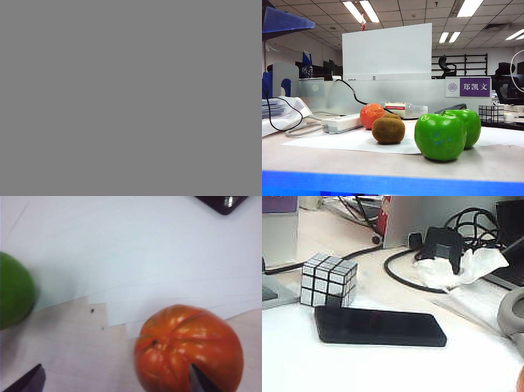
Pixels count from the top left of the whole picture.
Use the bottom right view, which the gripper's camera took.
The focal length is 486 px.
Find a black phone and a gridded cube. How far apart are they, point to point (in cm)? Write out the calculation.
Black phone: pixel (380, 327), depth: about 63.8 cm
Gridded cube: pixel (328, 280), depth: about 64.6 cm
Offset in the image plane: about 9.5 cm
Depth offset = 64.6 - 63.8 = 0.8 cm
Total distance = sqrt(offset in the image plane^2 + depth offset^2) = sqrt(9.5^2 + 0.8^2) = 9.5 cm
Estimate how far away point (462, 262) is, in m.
0.895
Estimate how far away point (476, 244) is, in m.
1.032
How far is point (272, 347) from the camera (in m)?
0.557
